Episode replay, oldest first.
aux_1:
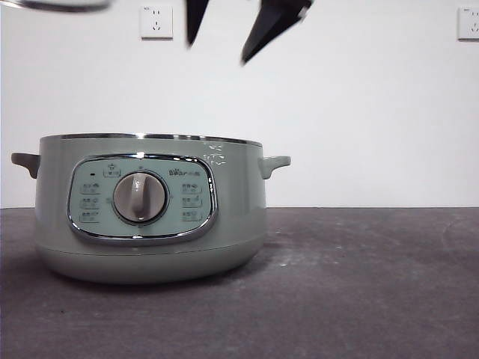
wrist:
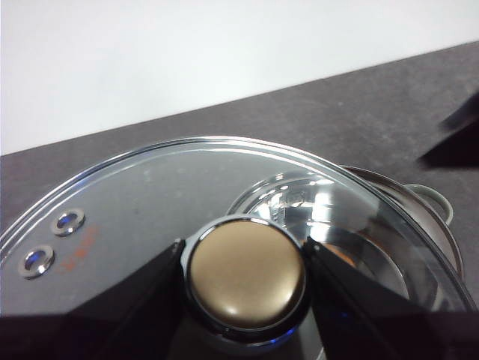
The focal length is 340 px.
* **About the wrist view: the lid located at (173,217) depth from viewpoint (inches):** 6.8
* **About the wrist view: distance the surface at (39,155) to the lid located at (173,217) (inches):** 28.8
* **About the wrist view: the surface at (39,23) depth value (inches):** 24.9
